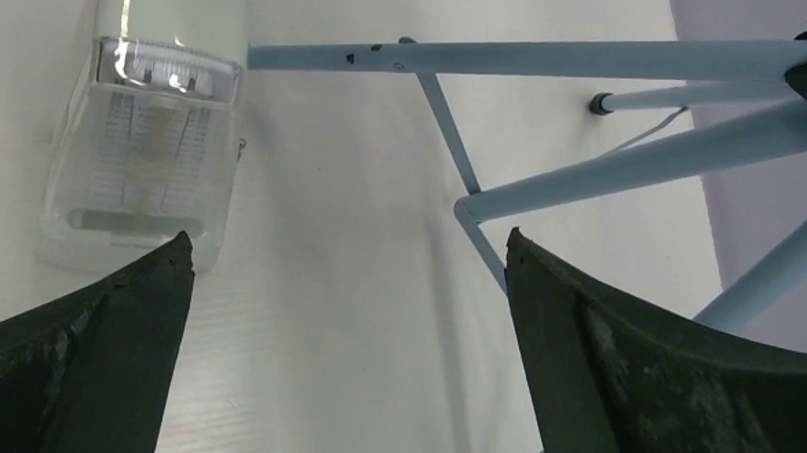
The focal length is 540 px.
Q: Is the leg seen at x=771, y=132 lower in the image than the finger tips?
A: no
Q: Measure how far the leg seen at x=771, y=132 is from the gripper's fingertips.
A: 15 centimeters
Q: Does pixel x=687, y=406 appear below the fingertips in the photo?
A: yes
